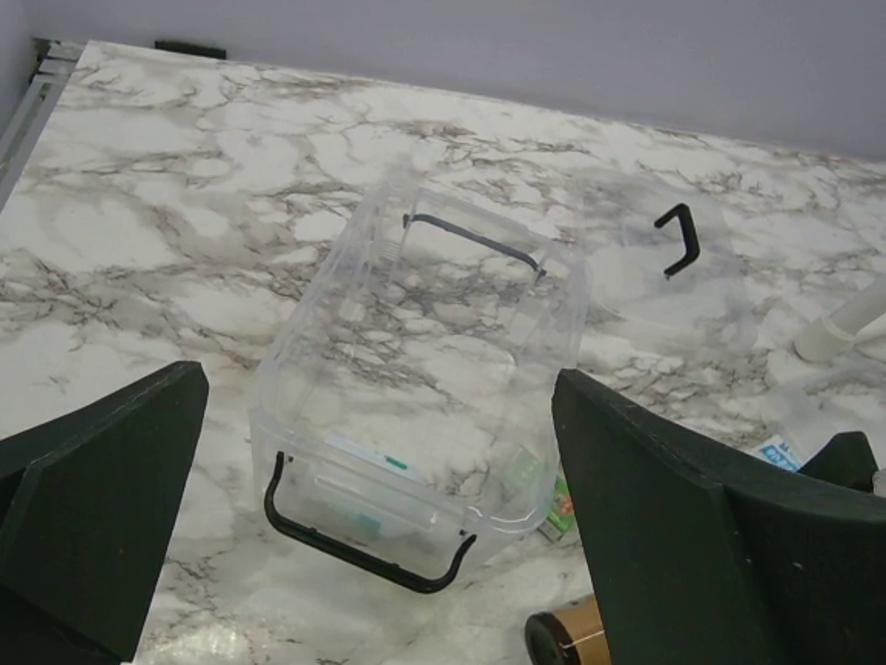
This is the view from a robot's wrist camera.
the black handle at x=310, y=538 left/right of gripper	left
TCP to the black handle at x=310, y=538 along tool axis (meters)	0.047
